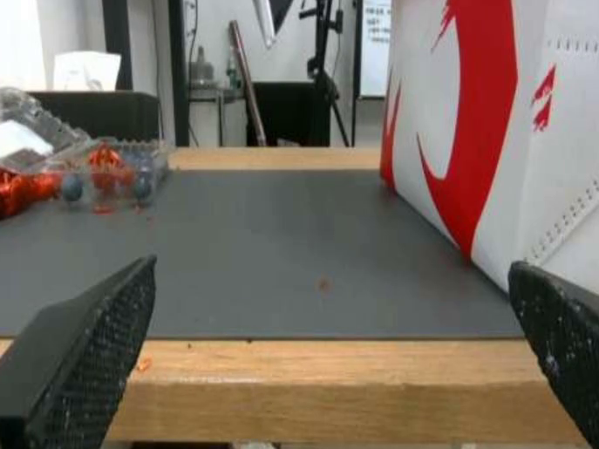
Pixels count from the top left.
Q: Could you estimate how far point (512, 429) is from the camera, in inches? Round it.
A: 7 inches
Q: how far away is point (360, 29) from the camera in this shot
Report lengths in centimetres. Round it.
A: 242 centimetres
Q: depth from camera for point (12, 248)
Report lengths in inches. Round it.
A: 12 inches
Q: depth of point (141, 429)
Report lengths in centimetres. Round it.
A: 18 centimetres
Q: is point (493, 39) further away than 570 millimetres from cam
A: No
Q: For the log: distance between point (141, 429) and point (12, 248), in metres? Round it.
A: 0.20 metres
